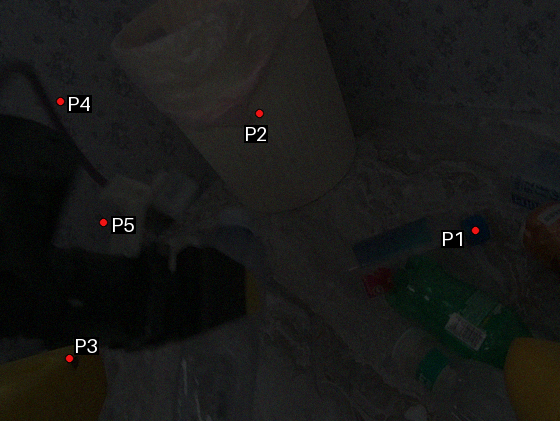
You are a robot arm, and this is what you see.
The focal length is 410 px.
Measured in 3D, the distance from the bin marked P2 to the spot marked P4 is 0.34 metres.
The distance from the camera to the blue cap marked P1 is 0.41 metres.
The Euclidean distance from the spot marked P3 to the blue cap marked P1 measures 0.41 metres.
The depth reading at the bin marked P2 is 0.50 metres.
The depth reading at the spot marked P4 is 0.63 metres.
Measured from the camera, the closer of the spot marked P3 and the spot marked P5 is the spot marked P3.
